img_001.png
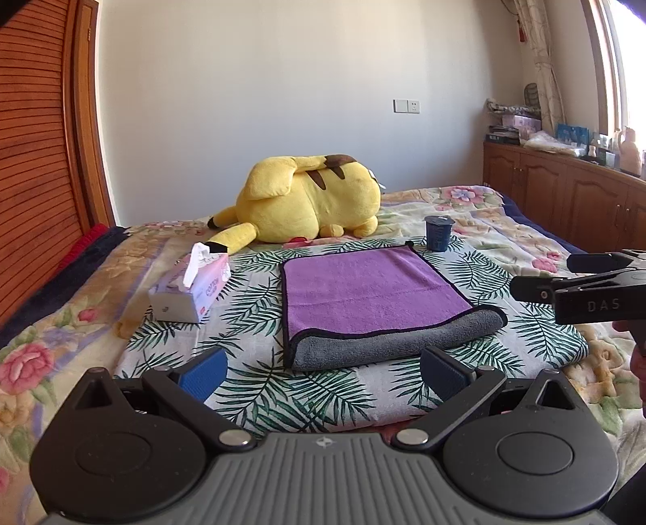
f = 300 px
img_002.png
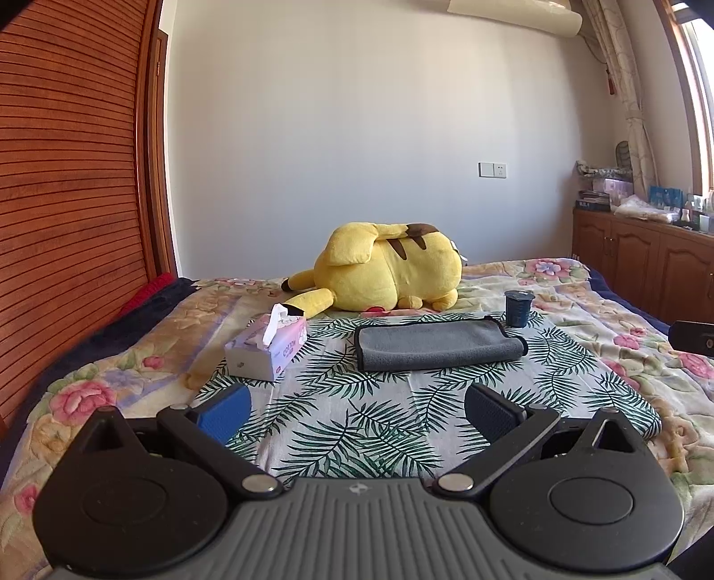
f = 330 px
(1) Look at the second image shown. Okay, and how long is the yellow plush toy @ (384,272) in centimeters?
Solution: My estimate is 36.7cm.
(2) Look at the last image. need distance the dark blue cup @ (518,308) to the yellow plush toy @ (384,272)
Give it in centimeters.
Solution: The distance is about 32.4cm.
